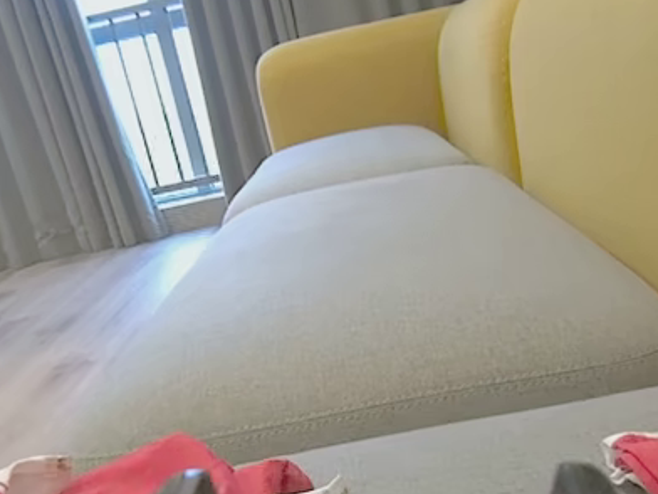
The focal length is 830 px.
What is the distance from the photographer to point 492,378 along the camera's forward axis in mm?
619

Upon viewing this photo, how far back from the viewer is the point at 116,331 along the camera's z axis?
7.991 feet

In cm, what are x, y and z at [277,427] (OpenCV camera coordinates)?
(-4.0, 13.8, 62.7)

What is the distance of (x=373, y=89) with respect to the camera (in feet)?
9.412

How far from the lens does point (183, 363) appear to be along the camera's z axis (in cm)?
73.8

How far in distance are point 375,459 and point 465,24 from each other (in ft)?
6.167

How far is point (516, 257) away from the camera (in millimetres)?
863

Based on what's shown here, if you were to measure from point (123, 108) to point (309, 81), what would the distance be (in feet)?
4.449

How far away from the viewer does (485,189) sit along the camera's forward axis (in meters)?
1.285

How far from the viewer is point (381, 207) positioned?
1.266 metres

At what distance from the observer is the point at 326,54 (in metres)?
2.892

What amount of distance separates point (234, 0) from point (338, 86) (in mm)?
1065

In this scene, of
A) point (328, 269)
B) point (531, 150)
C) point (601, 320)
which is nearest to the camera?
point (601, 320)

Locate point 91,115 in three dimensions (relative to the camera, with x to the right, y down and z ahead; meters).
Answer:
(-1.024, -0.549, 3.830)

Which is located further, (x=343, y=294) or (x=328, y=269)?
(x=328, y=269)

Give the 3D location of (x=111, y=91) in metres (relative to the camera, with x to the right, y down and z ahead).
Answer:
(-0.939, -0.651, 3.858)

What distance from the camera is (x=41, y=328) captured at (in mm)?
2681

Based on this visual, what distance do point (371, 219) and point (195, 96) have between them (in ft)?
9.442

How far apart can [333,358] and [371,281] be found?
184 mm

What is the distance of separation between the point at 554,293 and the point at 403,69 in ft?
7.195

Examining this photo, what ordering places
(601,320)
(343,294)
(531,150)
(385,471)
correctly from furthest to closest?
(531,150), (343,294), (601,320), (385,471)

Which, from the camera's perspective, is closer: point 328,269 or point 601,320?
point 601,320
